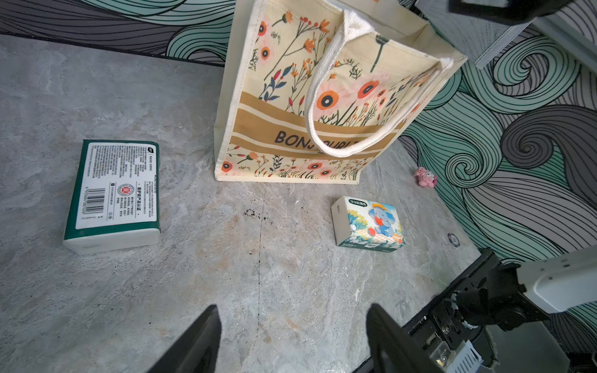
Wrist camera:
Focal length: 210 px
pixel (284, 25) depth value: 22 centimeters
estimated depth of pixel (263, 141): 35 centimeters
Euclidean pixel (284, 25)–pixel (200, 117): 32 centimeters
